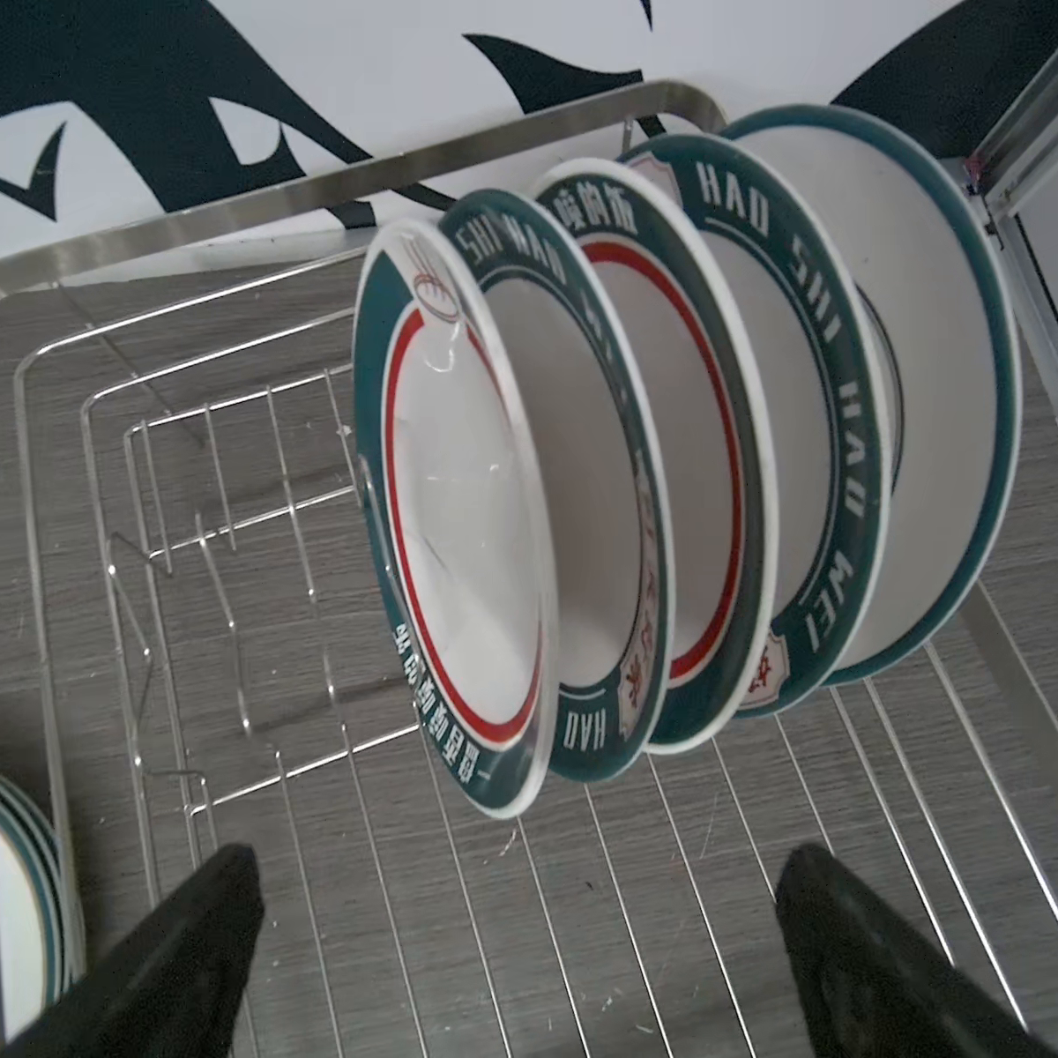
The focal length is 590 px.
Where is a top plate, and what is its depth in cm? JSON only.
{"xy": [500, 733], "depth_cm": 19.7}
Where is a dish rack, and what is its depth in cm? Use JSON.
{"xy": [458, 935], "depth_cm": 25.9}
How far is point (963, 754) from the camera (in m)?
0.281
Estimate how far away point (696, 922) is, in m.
0.261
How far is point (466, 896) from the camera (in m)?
0.263
